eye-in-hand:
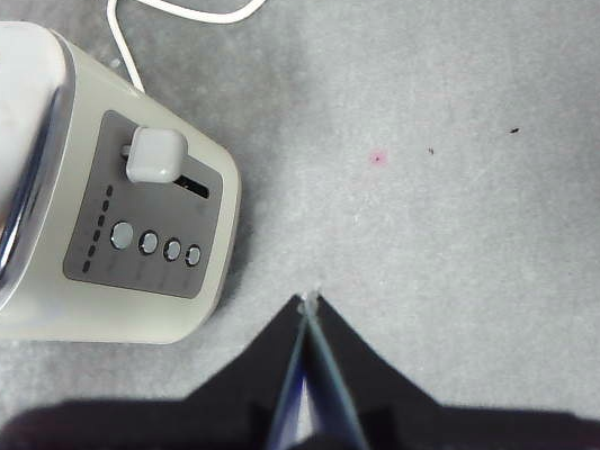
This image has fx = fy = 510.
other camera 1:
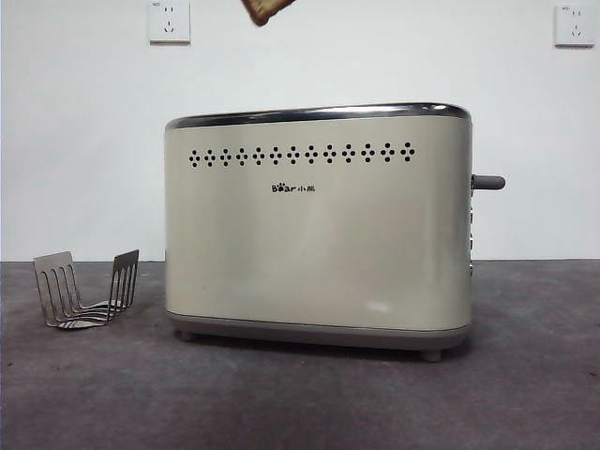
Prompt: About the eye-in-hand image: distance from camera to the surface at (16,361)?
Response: 42.9 cm

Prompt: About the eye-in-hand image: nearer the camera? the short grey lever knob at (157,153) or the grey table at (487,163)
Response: the short grey lever knob

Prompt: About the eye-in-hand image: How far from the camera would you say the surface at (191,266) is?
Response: 31.4 cm

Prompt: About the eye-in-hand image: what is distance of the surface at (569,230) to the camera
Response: 29.3 cm

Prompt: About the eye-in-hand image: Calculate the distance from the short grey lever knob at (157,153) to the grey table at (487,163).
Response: 20.3 cm

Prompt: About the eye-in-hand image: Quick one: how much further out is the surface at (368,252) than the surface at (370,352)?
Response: 23.6 cm

